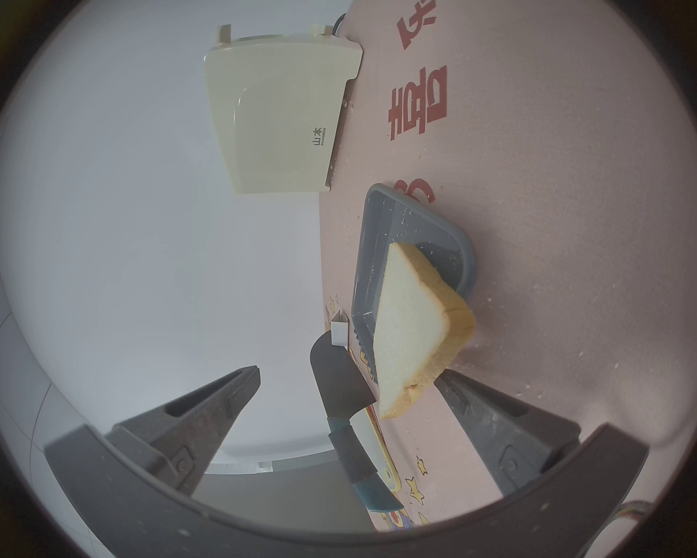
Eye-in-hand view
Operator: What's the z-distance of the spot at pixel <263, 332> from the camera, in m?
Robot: roughly 0.528 metres
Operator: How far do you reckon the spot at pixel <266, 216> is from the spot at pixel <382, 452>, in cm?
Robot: roughly 48.4 centimetres
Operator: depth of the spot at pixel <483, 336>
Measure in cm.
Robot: roughly 7.2 centimetres
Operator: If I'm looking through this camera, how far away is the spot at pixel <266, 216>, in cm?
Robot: roughly 39.4 centimetres
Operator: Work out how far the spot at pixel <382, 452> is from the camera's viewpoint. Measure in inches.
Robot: roughly 7.9 inches
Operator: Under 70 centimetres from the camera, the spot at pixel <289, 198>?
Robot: yes
